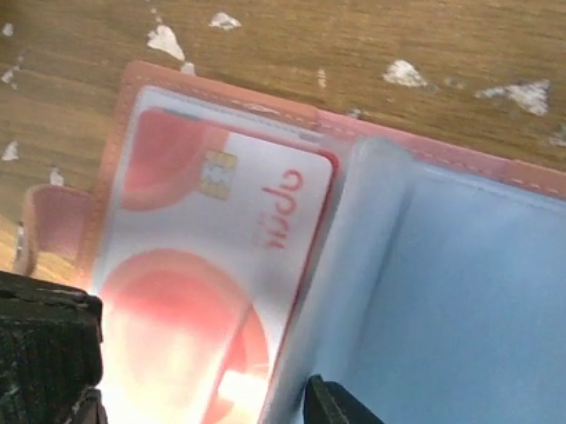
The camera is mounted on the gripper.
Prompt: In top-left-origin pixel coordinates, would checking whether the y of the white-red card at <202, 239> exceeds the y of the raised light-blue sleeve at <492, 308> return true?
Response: No.

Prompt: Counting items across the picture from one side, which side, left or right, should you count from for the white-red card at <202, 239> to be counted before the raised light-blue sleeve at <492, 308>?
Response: Left.

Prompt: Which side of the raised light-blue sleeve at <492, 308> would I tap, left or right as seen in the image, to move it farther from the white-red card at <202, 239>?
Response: Left.

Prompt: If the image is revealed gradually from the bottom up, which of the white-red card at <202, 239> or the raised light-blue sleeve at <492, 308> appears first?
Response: The raised light-blue sleeve.

